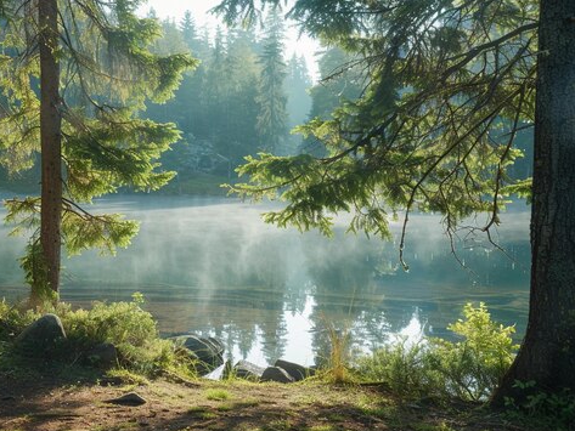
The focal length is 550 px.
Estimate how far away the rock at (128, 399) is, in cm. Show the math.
Edge pixels: (106, 401), (146, 401)
True size ≈ 38.2 cm
Size in the image = 146 − 106 = 40 px
Depth = focal length × true size ÷ size in the image = 550 × 38.2 ÷ 40 = 525.2 cm
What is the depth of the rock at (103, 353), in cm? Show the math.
Edge pixels: (89, 355), (118, 355)
True size ≈ 34.3 cm
Size in the image = 118 − 89 = 29 px
Depth = focal length × true size ÷ size in the image = 550 × 34.3 ÷ 29 = 650.5 cm
